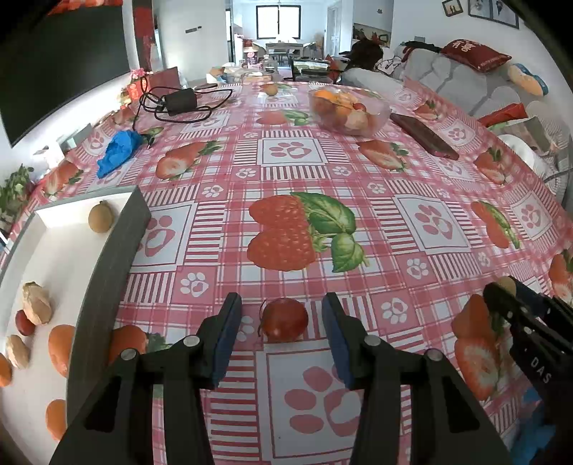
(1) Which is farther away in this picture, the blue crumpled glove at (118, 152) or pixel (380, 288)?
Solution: blue crumpled glove at (118, 152)
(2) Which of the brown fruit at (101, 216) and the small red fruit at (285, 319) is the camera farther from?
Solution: brown fruit
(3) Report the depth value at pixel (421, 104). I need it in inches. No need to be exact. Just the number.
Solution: 16
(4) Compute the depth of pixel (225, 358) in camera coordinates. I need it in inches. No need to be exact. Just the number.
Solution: 3
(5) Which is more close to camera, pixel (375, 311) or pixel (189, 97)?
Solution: pixel (375, 311)
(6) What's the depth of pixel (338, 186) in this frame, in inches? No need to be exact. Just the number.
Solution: 8
